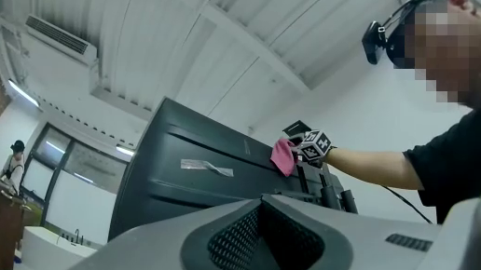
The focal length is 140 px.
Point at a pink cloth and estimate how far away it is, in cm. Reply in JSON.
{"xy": [284, 160], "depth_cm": 50.6}
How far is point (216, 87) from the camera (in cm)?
169.7
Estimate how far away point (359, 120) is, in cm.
108.0
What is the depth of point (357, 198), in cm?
88.5
